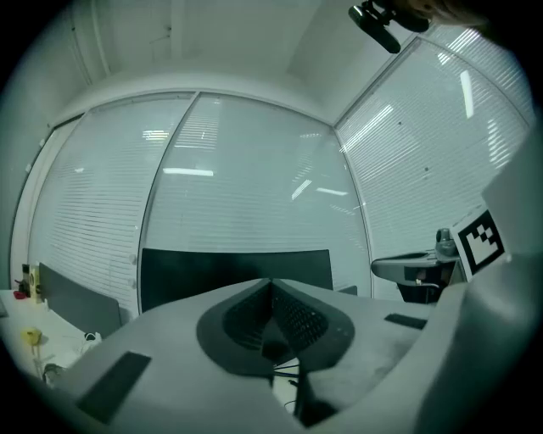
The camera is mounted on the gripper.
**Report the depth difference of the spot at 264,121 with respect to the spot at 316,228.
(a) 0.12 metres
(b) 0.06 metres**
a

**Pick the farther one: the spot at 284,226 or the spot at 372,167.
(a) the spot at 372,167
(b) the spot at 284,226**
a

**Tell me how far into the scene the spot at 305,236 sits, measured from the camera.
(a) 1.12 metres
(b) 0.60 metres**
b

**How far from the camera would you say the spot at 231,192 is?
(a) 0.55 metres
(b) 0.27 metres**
a

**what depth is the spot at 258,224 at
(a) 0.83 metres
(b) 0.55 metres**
b

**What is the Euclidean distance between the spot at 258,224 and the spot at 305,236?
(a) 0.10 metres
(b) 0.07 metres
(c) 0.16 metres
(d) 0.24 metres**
d

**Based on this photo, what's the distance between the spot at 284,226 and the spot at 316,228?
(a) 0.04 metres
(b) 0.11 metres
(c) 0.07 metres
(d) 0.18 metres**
d

